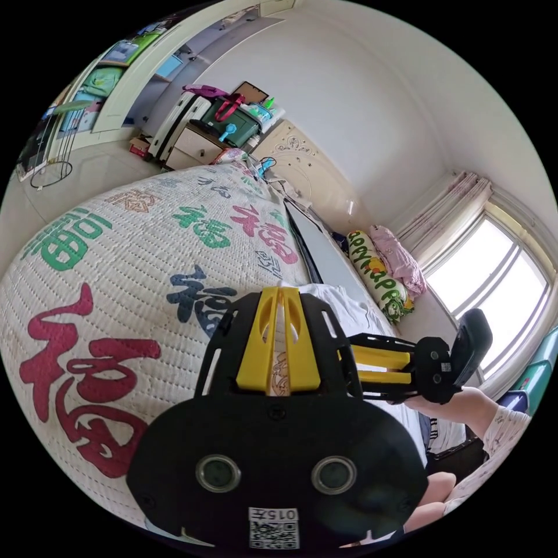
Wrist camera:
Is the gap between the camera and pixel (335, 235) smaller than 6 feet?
No.
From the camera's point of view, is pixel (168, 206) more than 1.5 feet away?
No.
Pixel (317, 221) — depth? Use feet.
Approx. 7.9 feet.
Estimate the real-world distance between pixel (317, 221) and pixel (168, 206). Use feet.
Approx. 7.8 feet.
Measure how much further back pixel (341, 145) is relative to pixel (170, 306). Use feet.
Approx. 6.1 feet.
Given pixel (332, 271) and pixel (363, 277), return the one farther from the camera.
Pixel (363, 277).
